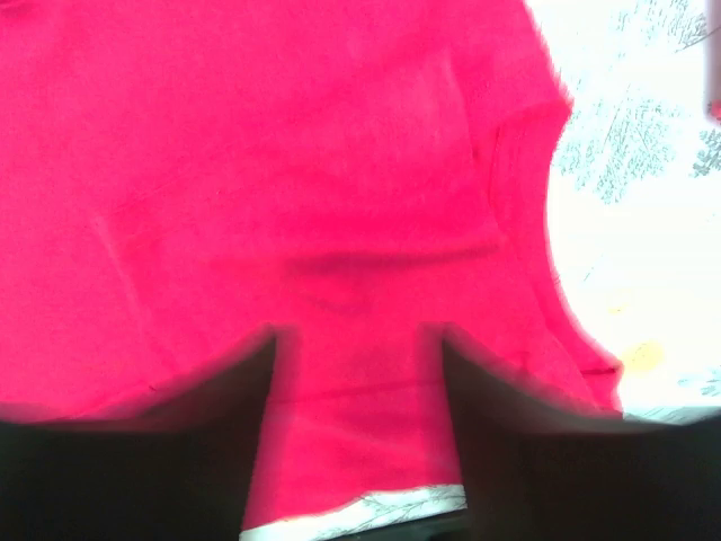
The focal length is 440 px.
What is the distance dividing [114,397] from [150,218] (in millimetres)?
114

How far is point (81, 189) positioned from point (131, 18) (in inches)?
3.42

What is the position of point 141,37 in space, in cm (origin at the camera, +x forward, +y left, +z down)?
(20.3, 10.2, -11.0)

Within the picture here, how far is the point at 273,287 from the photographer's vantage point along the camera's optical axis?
233 mm

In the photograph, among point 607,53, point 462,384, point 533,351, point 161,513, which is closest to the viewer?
point 161,513

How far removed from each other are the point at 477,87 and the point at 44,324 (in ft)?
0.869

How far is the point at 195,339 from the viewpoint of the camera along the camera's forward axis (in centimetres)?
24.5

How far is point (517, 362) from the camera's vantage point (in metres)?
0.233

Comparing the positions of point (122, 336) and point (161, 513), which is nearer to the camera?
point (161, 513)

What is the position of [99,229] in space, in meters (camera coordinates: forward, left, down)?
(0.231, 0.138, -0.024)

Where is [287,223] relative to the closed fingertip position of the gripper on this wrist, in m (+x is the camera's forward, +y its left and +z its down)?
(0.073, 0.035, -0.045)

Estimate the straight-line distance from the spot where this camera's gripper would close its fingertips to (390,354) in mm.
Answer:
96

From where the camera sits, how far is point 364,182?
0.213 meters

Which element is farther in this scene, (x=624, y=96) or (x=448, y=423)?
(x=448, y=423)

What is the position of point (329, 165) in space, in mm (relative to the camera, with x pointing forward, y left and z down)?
(213, 15, -53)

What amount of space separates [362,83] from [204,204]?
0.097m

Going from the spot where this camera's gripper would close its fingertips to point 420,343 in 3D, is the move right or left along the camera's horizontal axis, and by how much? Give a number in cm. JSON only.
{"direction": "right", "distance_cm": 3.3}

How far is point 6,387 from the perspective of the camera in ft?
0.873

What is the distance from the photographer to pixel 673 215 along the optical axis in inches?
8.36

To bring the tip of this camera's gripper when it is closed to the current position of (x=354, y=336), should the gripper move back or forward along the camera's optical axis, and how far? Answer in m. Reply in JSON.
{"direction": "forward", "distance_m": 0.090}

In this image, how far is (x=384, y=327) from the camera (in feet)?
0.775

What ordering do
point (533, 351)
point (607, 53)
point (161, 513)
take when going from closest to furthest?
1. point (161, 513)
2. point (607, 53)
3. point (533, 351)

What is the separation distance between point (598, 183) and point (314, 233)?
0.458ft

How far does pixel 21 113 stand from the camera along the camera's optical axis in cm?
21.7

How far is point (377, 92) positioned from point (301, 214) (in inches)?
2.67

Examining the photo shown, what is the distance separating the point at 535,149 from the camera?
0.680 feet

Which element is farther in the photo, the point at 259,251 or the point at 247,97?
the point at 259,251
